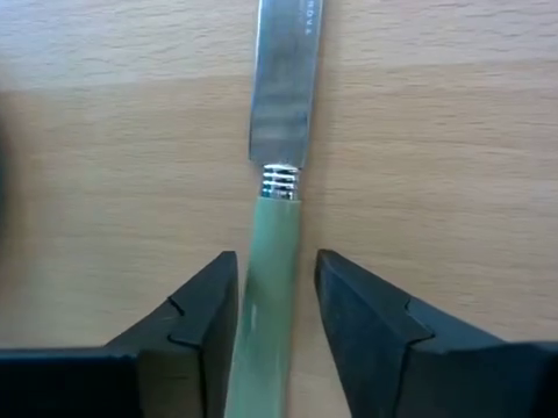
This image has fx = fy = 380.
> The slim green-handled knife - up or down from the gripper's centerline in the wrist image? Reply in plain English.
Up, in the camera frame.
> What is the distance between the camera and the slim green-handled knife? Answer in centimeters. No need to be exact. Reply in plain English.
Roughly 11 cm.
